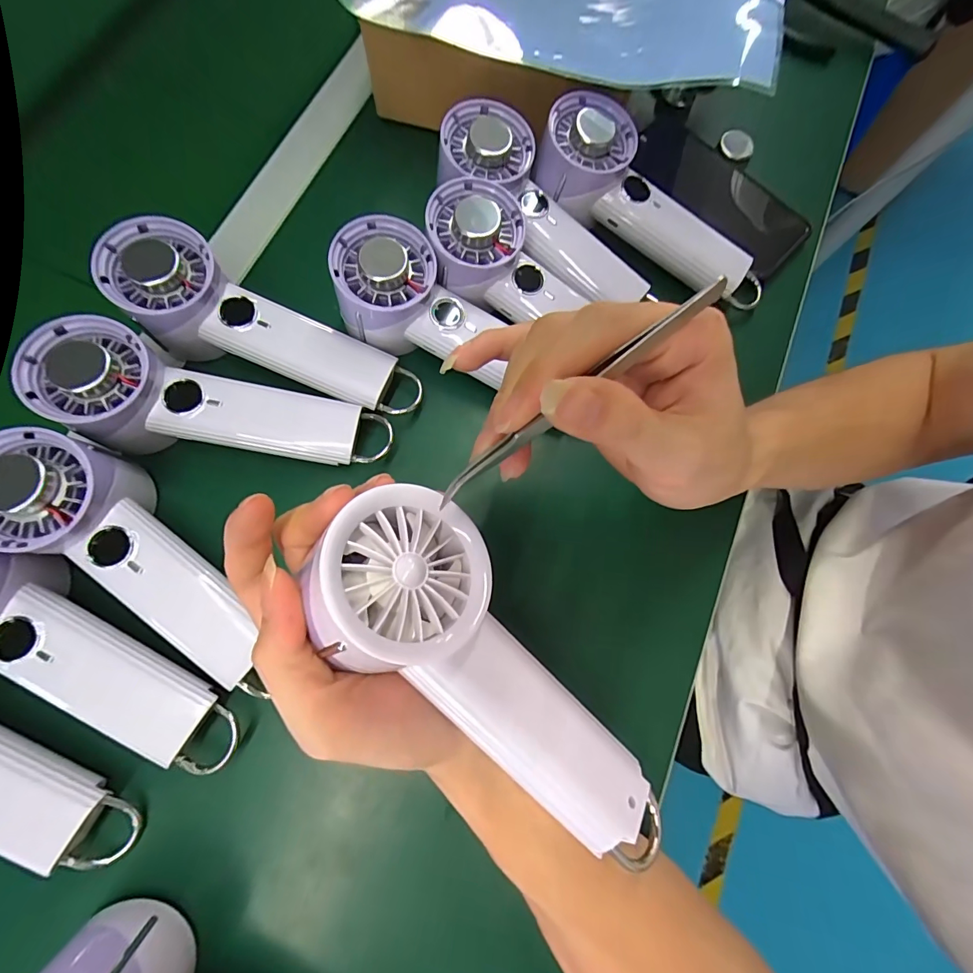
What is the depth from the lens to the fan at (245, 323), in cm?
28.9
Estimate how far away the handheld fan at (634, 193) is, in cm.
32.2
